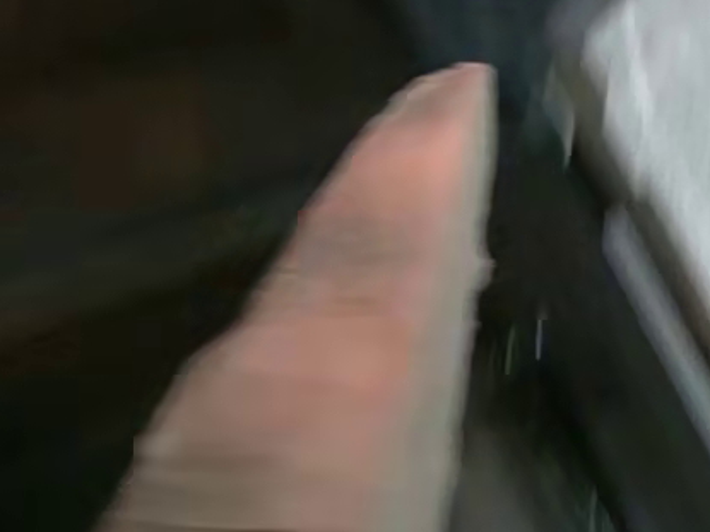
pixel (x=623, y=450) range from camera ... 35.8 centimeters.
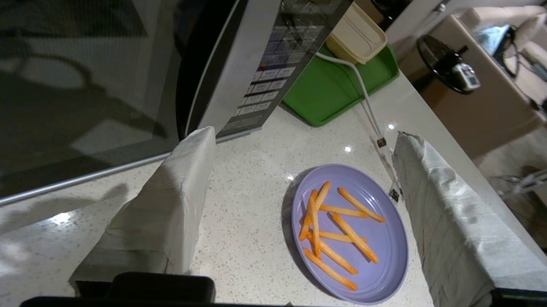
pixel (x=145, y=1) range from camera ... 17.1 centimeters.
